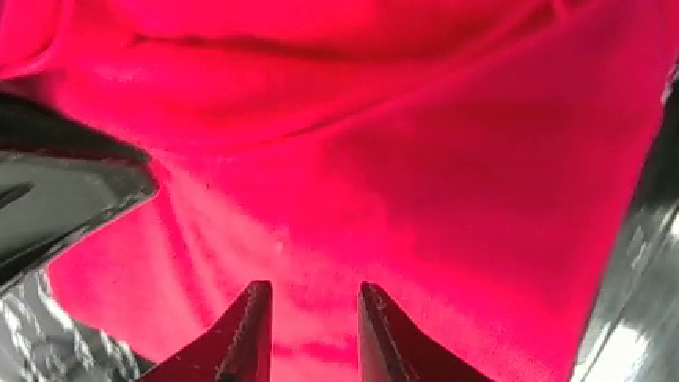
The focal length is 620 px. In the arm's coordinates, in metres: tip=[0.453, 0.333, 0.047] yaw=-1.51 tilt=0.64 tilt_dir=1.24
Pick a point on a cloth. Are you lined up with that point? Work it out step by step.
Cloth: at (385, 51)
Where the gripper would land if it went straight down: (360, 248)
Error right in the image ≈ 0.001 m
Error up in the image ≈ 0.053 m
Image right, in the arm's axes = (cos(yaw), sin(yaw)) = (cos(-1.51), sin(-1.51)) = (0.061, -0.998)
Image up, in the arm's axes = (-sin(yaw), cos(yaw)) = (0.998, 0.061)
Move = error right * image right + error up * image up = 0.001 * (0.061, -0.998) + 0.053 * (0.998, 0.061) = (0.053, 0.002) m
Target = tip + move = (0.453, 0.333) + (0.053, 0.002) = (0.506, 0.335) m
Distance to move = sqrt(0.053^2 + 0.002^2) = 0.053 m
Lined up (within 0.02 m)? 0.053 >= 0.02, so no
